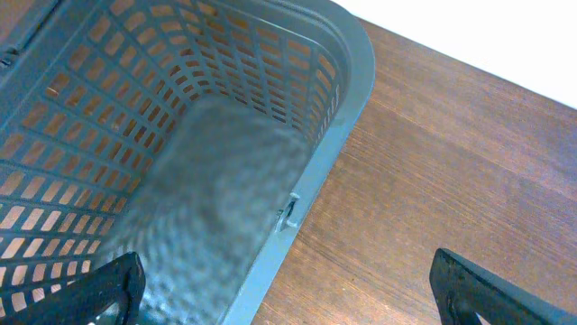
Find the offset of the grey basket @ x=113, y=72 from the fingertip point, expressed in the gripper frame. -> left by 8.3 in / up by 0.7 in / forward by 11.3 in
